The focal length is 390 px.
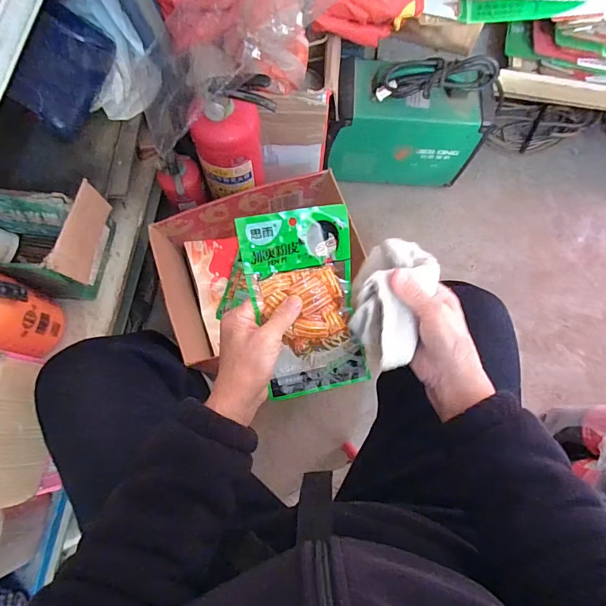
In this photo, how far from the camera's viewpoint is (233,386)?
1.076 feet

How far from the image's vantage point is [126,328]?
81.4 cm

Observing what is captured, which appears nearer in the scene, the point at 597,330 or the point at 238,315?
the point at 238,315

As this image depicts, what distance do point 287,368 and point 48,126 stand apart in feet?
2.423

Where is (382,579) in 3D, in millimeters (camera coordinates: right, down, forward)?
(44, 153, 214)

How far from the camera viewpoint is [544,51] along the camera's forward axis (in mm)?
846

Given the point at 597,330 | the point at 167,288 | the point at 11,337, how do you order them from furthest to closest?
the point at 597,330 > the point at 167,288 > the point at 11,337

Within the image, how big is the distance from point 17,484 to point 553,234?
1238 mm

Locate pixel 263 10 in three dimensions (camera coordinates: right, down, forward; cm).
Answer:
(-6.6, -48.5, 64.2)

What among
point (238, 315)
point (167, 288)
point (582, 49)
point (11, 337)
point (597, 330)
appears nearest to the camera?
point (238, 315)

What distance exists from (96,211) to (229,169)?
25.1cm

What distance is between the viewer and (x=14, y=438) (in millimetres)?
542

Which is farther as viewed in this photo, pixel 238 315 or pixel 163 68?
pixel 163 68

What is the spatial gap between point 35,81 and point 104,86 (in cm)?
11.3

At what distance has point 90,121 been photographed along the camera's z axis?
772 mm

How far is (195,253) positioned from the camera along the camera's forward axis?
869 mm

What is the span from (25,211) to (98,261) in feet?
0.461

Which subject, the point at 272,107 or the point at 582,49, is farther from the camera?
the point at 582,49

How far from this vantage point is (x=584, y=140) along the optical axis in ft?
3.518

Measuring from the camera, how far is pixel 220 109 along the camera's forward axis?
631 mm

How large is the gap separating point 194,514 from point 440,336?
0.826ft

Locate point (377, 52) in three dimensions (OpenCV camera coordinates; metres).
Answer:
(0.175, -0.588, 0.909)

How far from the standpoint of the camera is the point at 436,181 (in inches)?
39.74
